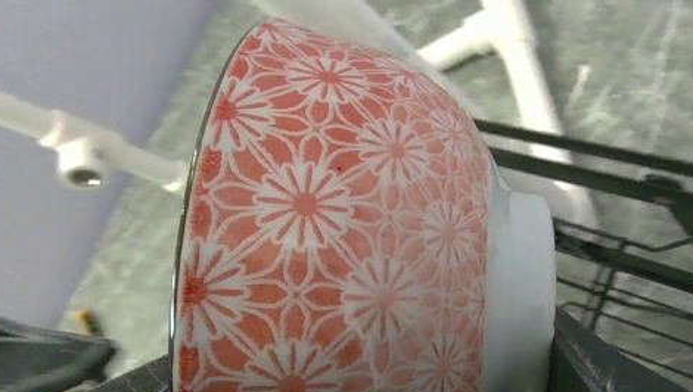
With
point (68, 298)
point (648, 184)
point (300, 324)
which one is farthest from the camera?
point (68, 298)

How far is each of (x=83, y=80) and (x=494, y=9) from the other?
48.3cm

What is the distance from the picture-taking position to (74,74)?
760 millimetres

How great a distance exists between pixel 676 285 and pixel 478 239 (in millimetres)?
309

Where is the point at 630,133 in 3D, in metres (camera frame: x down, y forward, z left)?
(-0.046, 0.446, -0.207)

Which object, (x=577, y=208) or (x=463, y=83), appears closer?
(x=577, y=208)

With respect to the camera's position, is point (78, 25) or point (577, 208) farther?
point (78, 25)

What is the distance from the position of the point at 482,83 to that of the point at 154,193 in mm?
425

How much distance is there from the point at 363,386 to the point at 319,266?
1.9 centimetres

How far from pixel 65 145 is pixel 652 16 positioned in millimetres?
494

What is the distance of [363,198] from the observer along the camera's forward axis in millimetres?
100

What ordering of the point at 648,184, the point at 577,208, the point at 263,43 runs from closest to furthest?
1. the point at 263,43
2. the point at 648,184
3. the point at 577,208

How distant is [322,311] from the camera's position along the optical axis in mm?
92

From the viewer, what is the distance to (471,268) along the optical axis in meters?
0.106

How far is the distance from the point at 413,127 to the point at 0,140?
722 mm

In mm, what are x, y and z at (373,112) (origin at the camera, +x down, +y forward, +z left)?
(-14, 110, -5)

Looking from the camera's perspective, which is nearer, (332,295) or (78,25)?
(332,295)

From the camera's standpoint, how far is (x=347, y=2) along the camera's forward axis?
0.228 m

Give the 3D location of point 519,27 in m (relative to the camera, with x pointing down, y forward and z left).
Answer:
(-0.134, 0.502, -0.138)

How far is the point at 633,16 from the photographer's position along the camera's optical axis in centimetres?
47.5

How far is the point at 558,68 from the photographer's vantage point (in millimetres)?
501

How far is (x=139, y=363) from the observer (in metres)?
0.118

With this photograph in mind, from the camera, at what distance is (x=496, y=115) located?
523 millimetres
